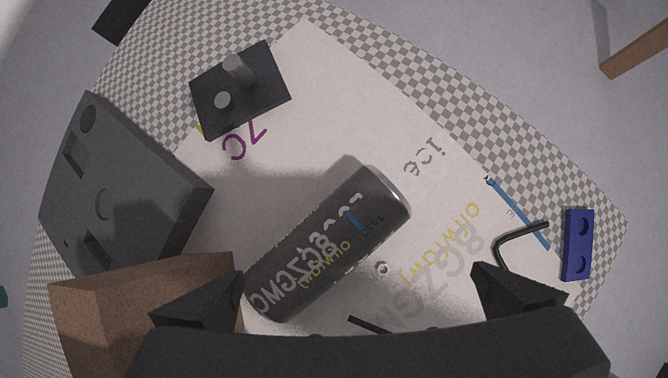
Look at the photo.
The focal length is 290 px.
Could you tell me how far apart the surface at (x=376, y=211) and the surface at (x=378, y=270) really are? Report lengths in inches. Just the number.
3

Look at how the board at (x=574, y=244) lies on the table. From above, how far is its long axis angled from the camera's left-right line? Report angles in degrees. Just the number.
88

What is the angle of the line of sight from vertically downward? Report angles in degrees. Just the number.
7

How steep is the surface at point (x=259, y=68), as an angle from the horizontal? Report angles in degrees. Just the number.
0

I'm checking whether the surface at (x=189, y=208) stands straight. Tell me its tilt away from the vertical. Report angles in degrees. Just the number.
0

